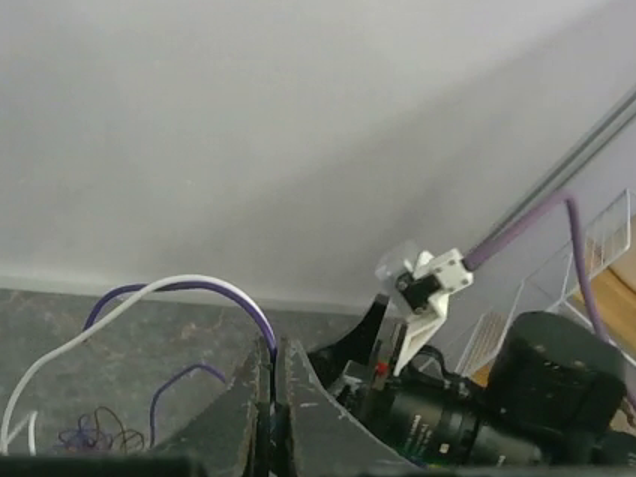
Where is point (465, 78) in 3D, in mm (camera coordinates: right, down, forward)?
(191, -207, 793)

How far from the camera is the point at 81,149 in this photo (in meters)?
0.659

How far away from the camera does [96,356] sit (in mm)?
729

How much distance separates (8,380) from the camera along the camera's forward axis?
0.644 metres

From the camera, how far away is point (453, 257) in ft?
1.184

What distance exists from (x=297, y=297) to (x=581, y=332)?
27.46 inches

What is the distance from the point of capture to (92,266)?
796mm

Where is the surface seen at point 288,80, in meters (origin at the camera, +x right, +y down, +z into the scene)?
(-0.035, -0.183, 0.696)

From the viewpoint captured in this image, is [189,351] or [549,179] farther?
[549,179]

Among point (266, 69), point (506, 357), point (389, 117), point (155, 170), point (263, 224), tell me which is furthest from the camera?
point (263, 224)

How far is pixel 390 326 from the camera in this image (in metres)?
0.442

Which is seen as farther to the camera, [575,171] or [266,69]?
[575,171]

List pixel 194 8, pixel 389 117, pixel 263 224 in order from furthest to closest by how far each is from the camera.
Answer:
pixel 263 224
pixel 389 117
pixel 194 8

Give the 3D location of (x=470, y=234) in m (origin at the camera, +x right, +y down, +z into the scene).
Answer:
(0.271, -0.006, 1.075)

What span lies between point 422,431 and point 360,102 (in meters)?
0.494

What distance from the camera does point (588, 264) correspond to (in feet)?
2.217

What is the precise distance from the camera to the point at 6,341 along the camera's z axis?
675 mm

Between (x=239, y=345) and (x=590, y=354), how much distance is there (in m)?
0.611

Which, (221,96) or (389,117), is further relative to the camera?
(389,117)

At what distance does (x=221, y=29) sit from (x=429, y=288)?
1.308 ft

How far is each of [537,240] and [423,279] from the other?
2.424ft

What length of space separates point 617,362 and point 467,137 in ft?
1.931

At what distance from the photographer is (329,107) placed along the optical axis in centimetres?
74.6
